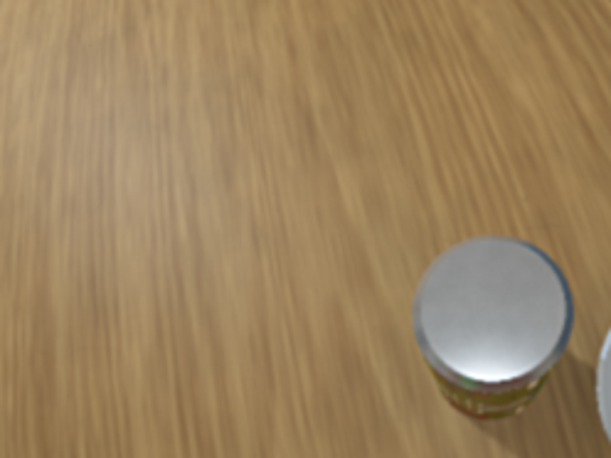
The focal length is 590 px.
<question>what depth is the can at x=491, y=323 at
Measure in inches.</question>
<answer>Approximately 9 inches.</answer>
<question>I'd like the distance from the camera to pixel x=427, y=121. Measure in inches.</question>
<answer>Maybe 16 inches.</answer>
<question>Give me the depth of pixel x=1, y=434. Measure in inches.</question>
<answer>About 16 inches from the camera.</answer>
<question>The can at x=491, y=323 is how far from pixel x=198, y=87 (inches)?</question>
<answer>I get 14 inches.</answer>
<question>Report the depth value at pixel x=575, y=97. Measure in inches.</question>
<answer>I'd estimate 15 inches.</answer>
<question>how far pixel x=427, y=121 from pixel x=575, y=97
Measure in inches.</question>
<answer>Looks like 4 inches.</answer>
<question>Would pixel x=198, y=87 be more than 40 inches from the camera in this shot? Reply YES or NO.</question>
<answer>NO</answer>
